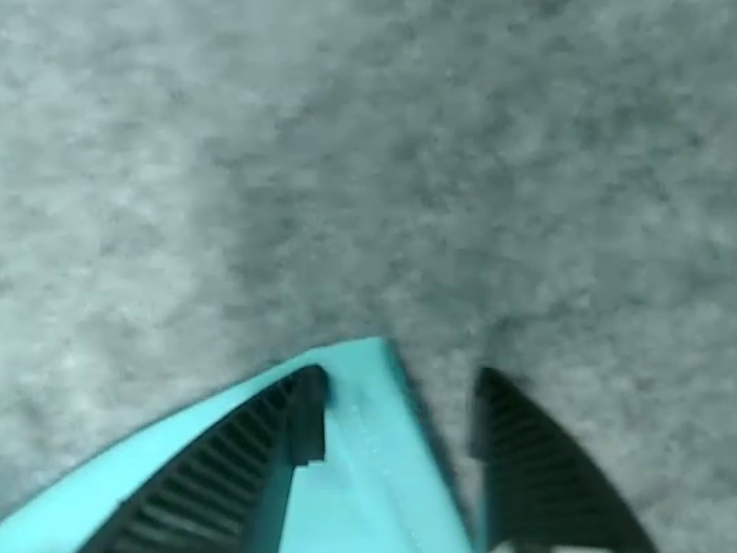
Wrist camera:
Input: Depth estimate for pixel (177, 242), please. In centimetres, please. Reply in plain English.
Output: Pixel (177, 242) is at a depth of 11 cm.
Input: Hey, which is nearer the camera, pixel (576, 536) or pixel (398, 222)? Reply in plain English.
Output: Depth-wise, of pixel (576, 536) and pixel (398, 222), the nearer is pixel (576, 536).
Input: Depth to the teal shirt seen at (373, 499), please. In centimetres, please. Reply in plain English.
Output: The camera sees the teal shirt seen at (373, 499) at a depth of 12 cm.
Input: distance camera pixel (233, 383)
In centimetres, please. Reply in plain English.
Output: From the viewpoint of this photo, pixel (233, 383) is 12 cm away.
